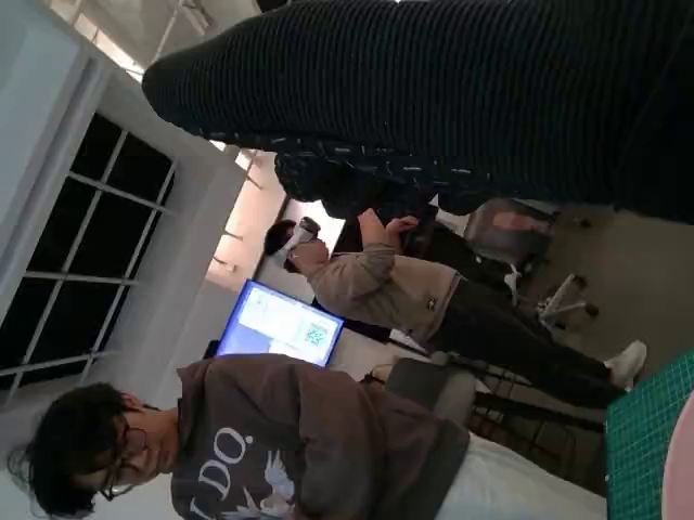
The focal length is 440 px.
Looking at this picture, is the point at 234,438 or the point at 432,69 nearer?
the point at 432,69

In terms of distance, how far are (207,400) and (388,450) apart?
338 millimetres

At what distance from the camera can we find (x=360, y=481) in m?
0.68

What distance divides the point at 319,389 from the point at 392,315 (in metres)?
0.66

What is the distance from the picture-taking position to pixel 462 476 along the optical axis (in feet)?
2.44

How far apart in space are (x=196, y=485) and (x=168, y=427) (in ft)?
0.39

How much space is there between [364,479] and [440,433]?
18.0cm

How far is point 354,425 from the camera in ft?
2.37

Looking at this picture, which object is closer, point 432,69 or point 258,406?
point 432,69

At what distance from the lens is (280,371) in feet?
2.59

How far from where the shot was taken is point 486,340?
4.583 ft

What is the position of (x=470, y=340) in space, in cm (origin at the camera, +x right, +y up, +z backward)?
(40.1, -26.6, -140.5)

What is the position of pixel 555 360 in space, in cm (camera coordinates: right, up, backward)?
(67.9, -33.0, -140.5)

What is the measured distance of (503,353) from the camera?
4.609 ft

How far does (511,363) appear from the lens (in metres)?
1.42

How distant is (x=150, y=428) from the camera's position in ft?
2.48

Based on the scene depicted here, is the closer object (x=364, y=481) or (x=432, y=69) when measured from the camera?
(x=432, y=69)
